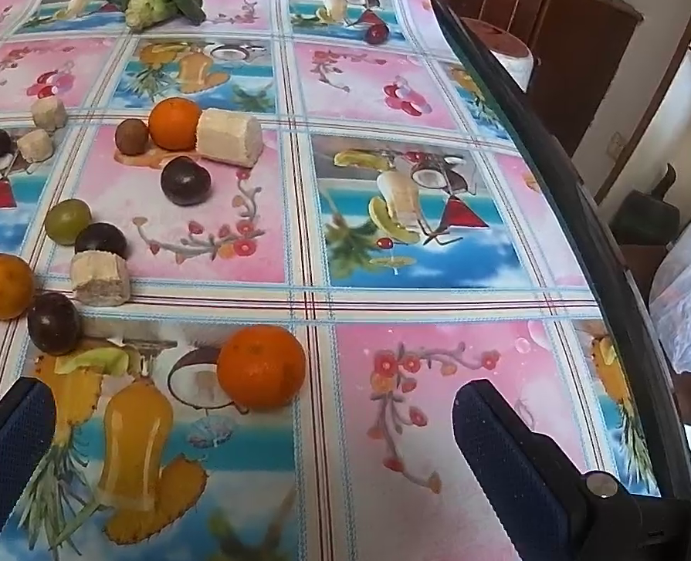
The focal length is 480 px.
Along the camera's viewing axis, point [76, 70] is 31 centimeters out.
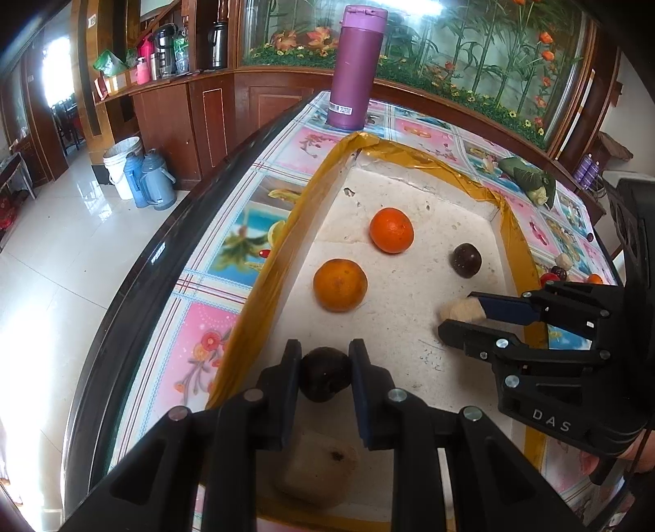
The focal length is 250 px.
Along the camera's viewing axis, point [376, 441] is 6 centimeters out.
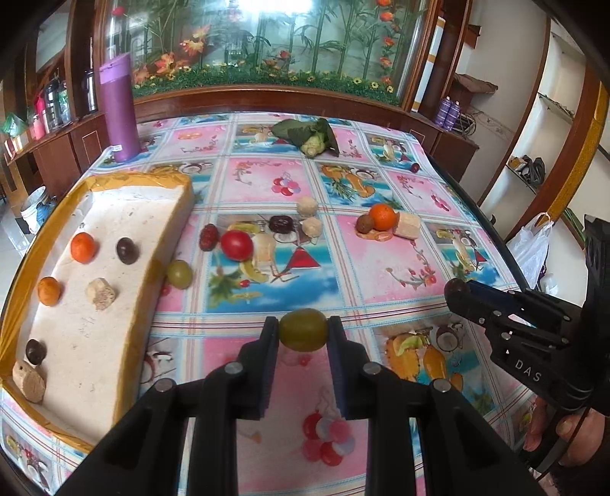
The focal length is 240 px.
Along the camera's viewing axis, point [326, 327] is 11 centimeters out.
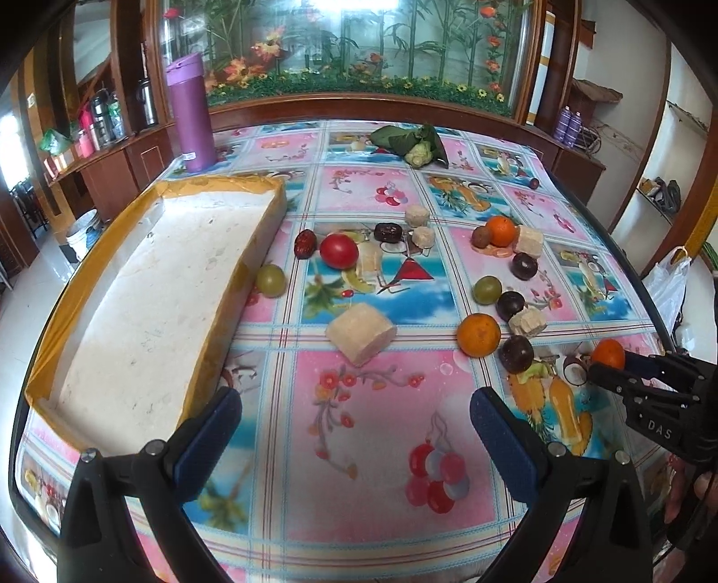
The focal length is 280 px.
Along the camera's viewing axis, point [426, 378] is 18 centimeters out.
